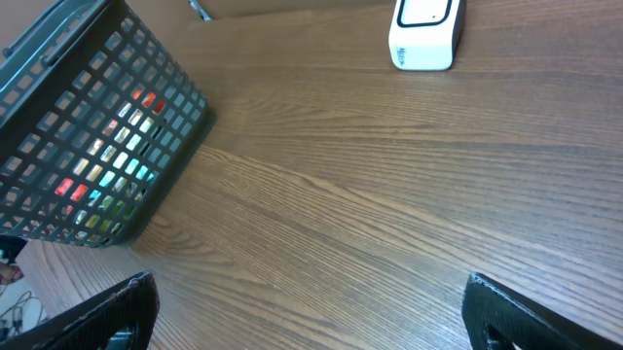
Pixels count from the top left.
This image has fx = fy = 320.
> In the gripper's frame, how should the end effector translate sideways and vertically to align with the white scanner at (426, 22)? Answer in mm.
It's 159mm right and 81mm up in the gripper's frame.
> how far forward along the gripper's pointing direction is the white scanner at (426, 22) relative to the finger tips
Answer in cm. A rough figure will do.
Around 41cm forward.
